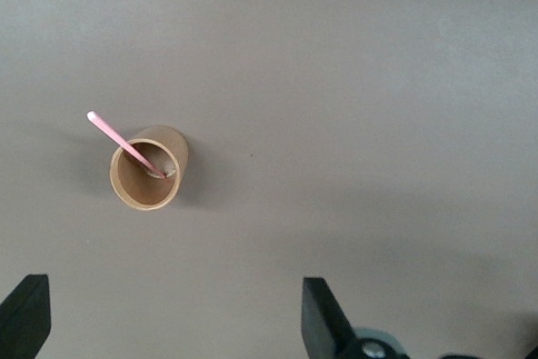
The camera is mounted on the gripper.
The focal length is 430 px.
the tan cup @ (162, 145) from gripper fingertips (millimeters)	353
